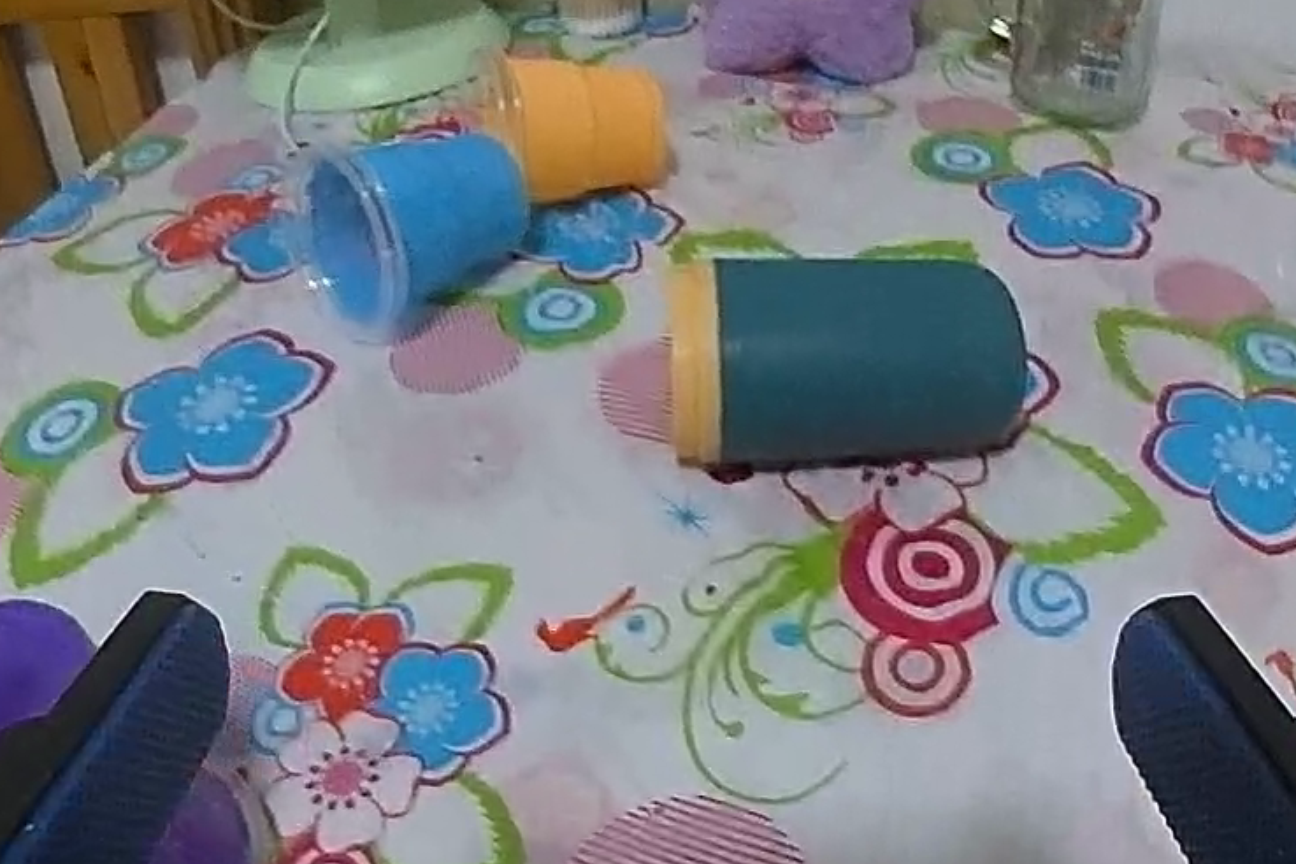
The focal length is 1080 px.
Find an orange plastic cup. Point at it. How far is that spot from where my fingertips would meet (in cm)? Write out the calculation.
Where the fingertips would meet: at (677, 594), depth ≈ 12.9 cm
Orange plastic cup: at (583, 130), depth ≈ 45.9 cm
Forward = object depth − fingertip depth = 45.9 − 12.9 = 33.0 cm
Right of the fingertips ≈ -3.7 cm
Down from the fingertips ≈ -10.8 cm
Straight-line distance = √(forward² + right² + down²) = √(33.0² + (-3.7)² + (-10.8)²) = 34.9 cm
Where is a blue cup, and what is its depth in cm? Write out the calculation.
Position in the image: (408, 225)
Edge pixels: (402, 139), (430, 302)
Size in the image = √((430 − 402)² + (302 − 139)²) = 165 px
Actual size ≈ 6.3 cm
Distance = focal length × actual size / size in the image = 1080 × 6.3 / 165 = 41.2 cm
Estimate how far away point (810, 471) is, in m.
0.339
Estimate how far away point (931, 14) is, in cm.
67.4
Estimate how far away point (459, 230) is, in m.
0.406
